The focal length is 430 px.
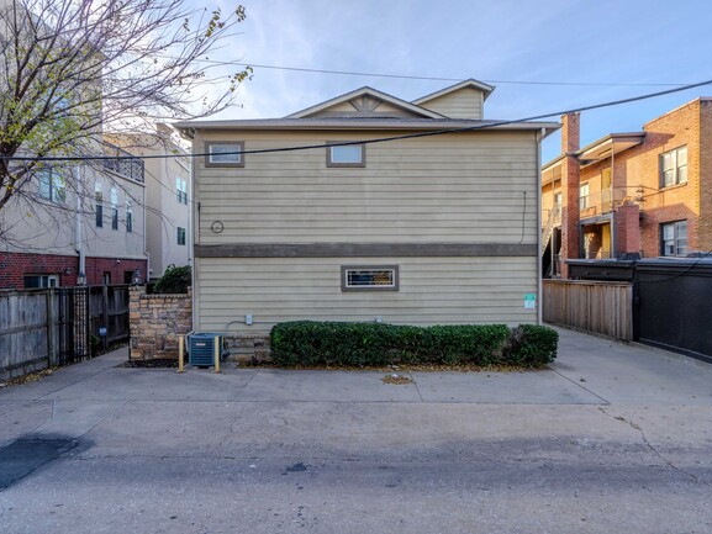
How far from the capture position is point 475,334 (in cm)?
908

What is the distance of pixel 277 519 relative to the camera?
142 inches

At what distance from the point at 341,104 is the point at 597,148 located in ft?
51.7

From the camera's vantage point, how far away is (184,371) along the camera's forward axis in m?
8.85

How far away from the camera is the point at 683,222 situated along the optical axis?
58.3ft

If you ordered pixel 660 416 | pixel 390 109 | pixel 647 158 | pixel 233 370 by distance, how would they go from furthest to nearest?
pixel 647 158 > pixel 390 109 > pixel 233 370 > pixel 660 416

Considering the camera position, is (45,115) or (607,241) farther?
(607,241)

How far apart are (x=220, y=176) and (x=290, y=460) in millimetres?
6960

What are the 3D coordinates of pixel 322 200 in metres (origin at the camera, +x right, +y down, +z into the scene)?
(-0.76, -1.53, 9.88)

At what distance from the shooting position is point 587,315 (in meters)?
14.0

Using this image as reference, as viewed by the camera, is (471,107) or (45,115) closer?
(45,115)

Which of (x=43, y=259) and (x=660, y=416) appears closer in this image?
(x=660, y=416)

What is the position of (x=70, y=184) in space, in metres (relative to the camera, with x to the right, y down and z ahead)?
(-5.31, -1.55, 8.18)

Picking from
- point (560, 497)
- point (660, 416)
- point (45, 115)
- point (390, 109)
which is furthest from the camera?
point (390, 109)

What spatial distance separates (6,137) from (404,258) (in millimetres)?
7506

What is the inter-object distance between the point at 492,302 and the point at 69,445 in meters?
8.15

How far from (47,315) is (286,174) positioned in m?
5.82

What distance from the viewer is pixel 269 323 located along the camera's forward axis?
9.82 m

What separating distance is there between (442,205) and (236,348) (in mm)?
5705

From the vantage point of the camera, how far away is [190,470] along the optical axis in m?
4.59

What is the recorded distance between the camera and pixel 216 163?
9.82 meters

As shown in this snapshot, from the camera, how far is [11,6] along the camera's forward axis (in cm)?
827

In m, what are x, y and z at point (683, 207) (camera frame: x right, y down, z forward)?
(13.71, -2.49, 17.59)
